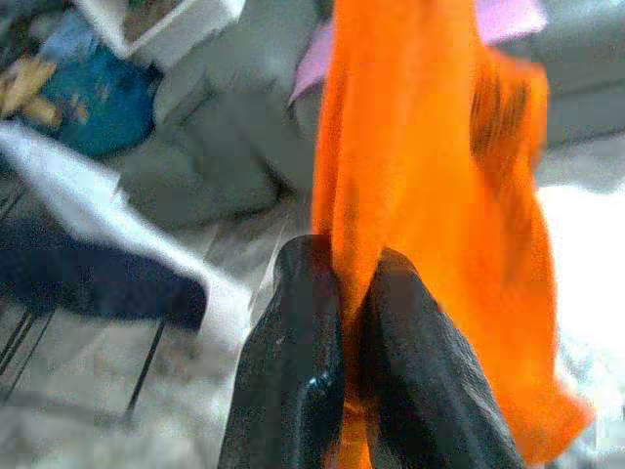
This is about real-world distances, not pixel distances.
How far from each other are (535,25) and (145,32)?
0.98 m

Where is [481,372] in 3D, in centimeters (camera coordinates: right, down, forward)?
(2.6, 2.2, 6.1)

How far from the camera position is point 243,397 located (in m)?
0.06

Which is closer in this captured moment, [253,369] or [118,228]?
[253,369]

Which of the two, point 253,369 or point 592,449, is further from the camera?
point 592,449

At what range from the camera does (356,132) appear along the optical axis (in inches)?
2.57

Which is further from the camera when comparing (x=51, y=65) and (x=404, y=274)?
(x=51, y=65)

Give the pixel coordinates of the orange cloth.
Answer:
(420, 176)

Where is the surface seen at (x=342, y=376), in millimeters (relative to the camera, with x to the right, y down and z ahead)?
(4, 22, 61)

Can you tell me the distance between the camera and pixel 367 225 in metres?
0.07

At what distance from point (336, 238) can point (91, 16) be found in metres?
1.29

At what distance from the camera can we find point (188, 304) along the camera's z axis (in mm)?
684

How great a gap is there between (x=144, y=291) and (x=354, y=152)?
0.66 m

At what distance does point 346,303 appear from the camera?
0.229 ft

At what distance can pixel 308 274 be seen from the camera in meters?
0.07

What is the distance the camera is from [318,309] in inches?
2.46

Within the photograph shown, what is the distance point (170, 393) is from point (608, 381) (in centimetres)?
101.7

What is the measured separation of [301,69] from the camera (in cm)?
98.6
